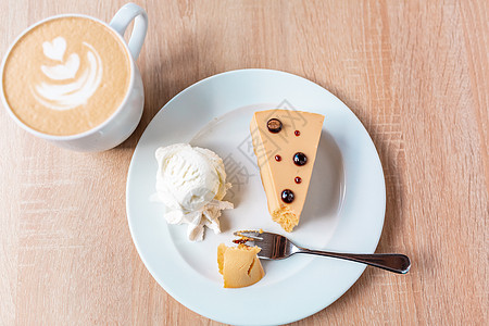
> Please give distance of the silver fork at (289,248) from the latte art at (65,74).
8.6 inches
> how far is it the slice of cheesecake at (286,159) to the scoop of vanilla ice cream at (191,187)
3.2 inches
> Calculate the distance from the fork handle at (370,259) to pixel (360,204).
1.8 inches
